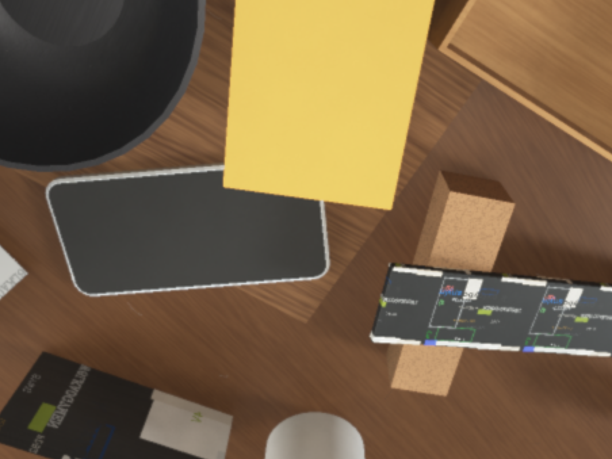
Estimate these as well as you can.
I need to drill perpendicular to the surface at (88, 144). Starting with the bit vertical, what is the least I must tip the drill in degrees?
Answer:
68 degrees
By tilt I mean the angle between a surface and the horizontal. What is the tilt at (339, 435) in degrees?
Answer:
90 degrees
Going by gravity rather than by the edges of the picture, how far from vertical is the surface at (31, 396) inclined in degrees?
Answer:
0 degrees
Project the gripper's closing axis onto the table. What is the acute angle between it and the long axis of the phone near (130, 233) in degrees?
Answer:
4 degrees
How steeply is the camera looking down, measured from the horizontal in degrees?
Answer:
66 degrees
